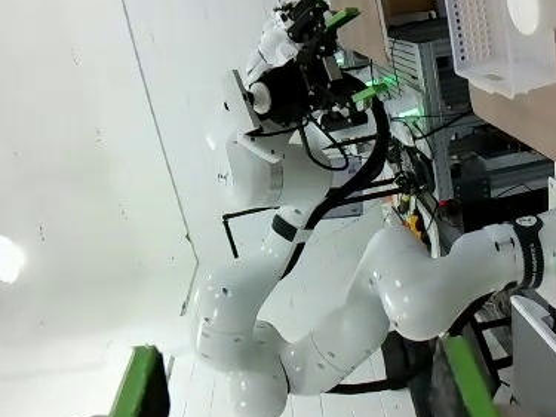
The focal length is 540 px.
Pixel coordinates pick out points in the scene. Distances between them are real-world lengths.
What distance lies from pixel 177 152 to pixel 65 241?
1.376 meters

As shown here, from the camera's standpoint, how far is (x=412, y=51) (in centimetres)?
189.3

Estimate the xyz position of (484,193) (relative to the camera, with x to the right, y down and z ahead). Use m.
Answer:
(0.851, -0.063, 2.116)

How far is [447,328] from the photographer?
83.2cm

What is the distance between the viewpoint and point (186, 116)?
4461mm

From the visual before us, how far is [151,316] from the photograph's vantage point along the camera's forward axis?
4394mm

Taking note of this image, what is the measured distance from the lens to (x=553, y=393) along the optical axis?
0.963m

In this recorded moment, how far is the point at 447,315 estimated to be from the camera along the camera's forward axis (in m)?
0.818

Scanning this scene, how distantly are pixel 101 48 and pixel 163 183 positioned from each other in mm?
1290

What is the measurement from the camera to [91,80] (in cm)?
428.3

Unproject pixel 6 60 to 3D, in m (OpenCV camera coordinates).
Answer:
(-2.349, -1.292, 4.141)

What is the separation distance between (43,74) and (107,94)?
1.980 feet

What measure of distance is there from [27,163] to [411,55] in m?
3.753

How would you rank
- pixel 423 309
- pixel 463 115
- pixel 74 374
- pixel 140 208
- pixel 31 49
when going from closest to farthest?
pixel 423 309 < pixel 463 115 < pixel 74 374 < pixel 31 49 < pixel 140 208

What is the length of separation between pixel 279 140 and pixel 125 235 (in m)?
4.316

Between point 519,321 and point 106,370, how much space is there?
3413 millimetres

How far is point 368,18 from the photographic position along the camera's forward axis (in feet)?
6.068

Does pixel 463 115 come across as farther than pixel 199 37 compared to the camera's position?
No

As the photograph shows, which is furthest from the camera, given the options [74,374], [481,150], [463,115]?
[74,374]

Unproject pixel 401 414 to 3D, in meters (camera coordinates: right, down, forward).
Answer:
(0.759, 1.267, 3.094)

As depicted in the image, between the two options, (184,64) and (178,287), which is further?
(178,287)

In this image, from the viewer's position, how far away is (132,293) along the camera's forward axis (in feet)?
15.708

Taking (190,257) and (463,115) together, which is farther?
(190,257)
